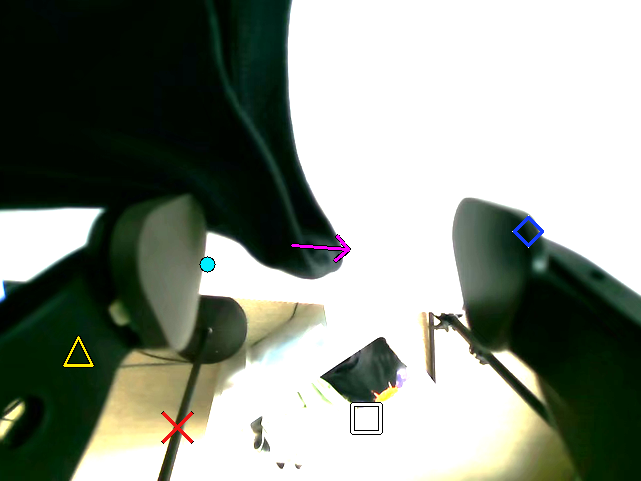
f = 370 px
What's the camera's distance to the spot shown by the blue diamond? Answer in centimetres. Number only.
6.9

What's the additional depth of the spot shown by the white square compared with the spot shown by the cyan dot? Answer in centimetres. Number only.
86.9

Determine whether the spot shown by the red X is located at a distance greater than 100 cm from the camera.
No

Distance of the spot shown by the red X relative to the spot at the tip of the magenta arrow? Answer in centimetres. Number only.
65.1

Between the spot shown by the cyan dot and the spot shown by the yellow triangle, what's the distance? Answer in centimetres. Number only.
11.5

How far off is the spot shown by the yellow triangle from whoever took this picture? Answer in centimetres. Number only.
6.4

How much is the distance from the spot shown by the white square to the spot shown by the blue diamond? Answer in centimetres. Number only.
110.9

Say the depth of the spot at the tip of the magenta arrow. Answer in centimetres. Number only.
18.8

